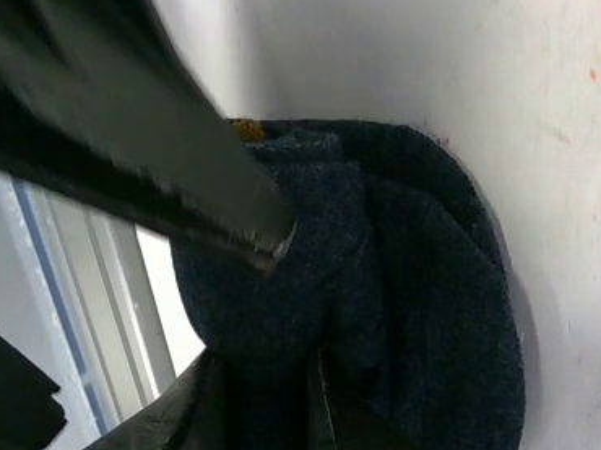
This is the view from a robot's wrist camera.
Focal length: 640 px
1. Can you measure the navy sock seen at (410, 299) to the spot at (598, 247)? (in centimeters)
Approximately 3.6 cm
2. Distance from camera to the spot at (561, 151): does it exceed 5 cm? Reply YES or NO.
YES
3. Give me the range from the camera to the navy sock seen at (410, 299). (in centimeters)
Approximately 12.6 cm
